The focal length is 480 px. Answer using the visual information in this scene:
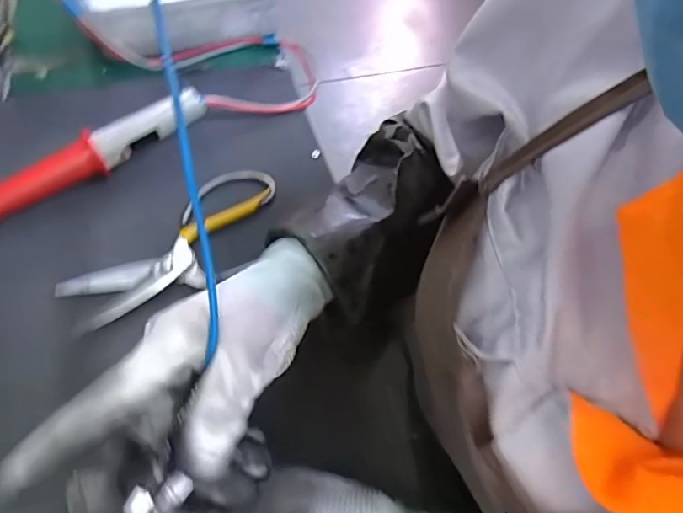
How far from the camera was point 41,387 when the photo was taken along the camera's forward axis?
31.4cm

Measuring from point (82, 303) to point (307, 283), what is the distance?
20.0 centimetres

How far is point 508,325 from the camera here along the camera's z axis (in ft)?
0.694

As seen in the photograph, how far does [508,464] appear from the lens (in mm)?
204

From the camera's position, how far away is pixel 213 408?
0.723ft

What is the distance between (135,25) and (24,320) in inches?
12.39

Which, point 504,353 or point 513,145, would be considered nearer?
point 504,353

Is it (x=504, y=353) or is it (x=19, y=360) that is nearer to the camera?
(x=504, y=353)

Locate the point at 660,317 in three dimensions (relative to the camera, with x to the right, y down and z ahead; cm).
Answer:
(10.6, 2.0, 16.6)

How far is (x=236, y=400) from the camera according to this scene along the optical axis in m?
0.227

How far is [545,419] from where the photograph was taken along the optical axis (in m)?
0.201

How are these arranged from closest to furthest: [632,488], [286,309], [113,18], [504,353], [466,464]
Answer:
[632,488] → [504,353] → [466,464] → [286,309] → [113,18]

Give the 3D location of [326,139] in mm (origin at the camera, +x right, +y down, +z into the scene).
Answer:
(-48, -361, 1460)

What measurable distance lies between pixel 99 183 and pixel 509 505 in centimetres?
39.4

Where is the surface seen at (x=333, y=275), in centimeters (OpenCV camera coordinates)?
(-0.5, 1.1, 28.9)

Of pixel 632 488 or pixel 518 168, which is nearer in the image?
pixel 632 488

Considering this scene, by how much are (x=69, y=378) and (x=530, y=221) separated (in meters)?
0.305

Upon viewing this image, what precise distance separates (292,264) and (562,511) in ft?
0.558

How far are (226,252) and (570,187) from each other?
0.285 metres

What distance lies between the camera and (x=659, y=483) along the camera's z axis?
15.4 centimetres

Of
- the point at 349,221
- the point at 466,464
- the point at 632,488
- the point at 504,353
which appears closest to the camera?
the point at 632,488

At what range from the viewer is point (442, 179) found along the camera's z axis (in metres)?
0.341

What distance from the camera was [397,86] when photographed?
1688 mm
